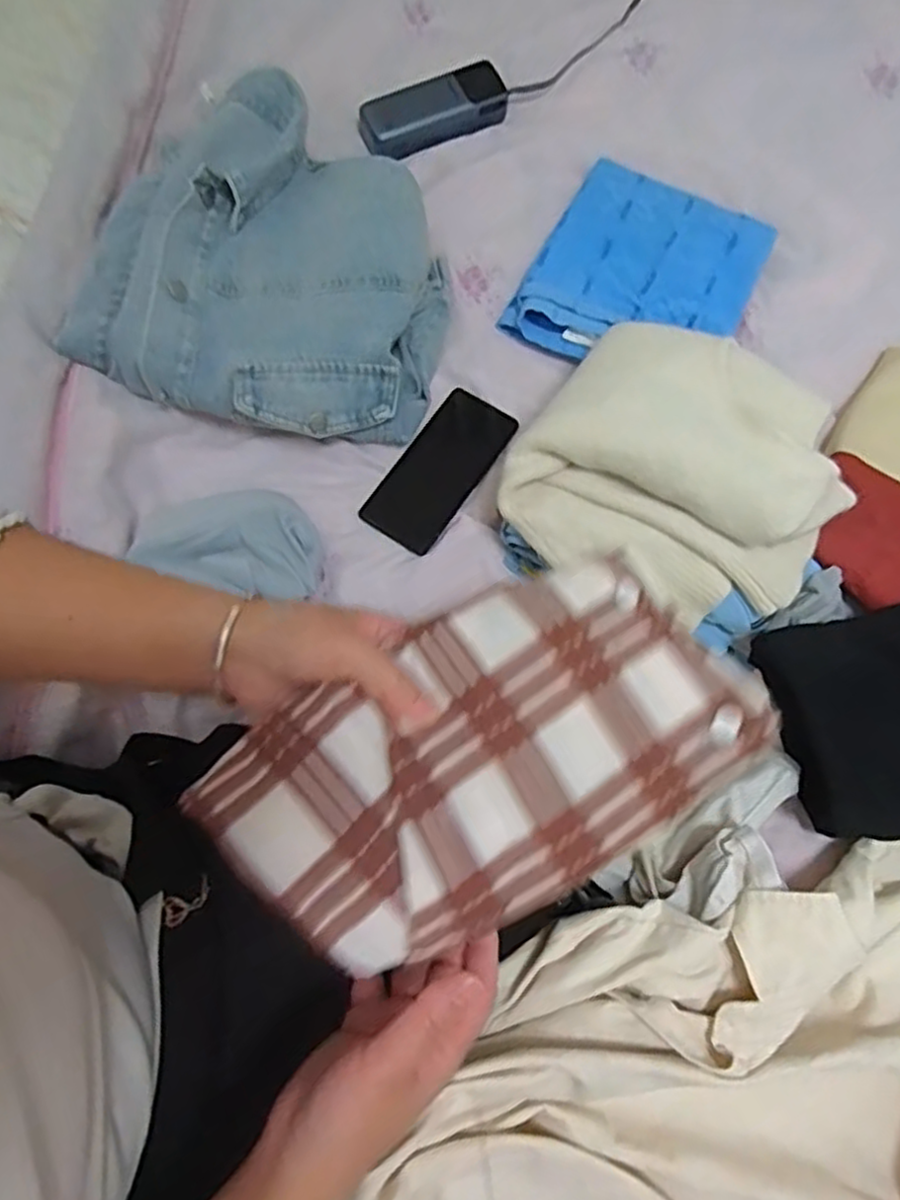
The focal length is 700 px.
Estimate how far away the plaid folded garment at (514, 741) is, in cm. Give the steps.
Edges: (264, 900), (685, 631)
Physical size across the line of sight: about 24.2 cm
Size in the image = sqrt((685 - 264)^2 + (900 - 631)^2) = 500 px
Depth = focal length * physical size / size in the image = 700 * 24.2 / 500 = 33.9 cm
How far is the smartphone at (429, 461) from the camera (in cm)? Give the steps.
Edges: (488, 403), (388, 538)
Physical size across the line of sight: about 15.9 cm
Size in the image = sqrt((488 - 388)^2 + (538 - 403)^2) = 168 px
Depth = focal length * physical size / size in the image = 700 * 15.9 / 168 = 66.2 cm
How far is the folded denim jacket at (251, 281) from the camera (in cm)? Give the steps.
Edges: (105, 220), (439, 361)
Physical size across the line of sight: about 34.2 cm
Size in the image = sqrt((439 - 105)^2 + (361 - 220)^2) = 363 px
Depth = focal length * physical size / size in the image = 700 * 34.2 / 363 = 66.0 cm
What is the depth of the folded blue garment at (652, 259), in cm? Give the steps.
Edges: (545, 239), (739, 325)
Physical size across the line of sight: about 20.8 cm
Size in the image = sqrt((739 - 545)^2 + (325 - 239)^2) = 212 px
Depth = focal length * physical size / size in the image = 700 * 20.8 / 212 = 68.7 cm
